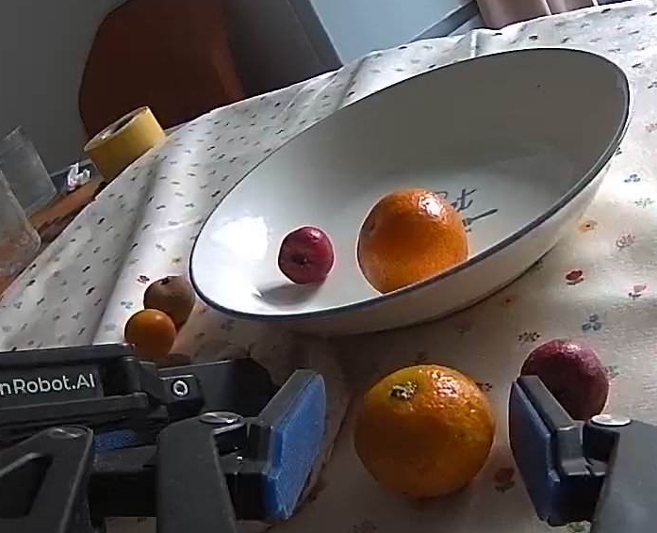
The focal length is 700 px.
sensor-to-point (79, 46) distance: 54.3 inches
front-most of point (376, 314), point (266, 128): point (376, 314)
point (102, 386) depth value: 7.0 inches
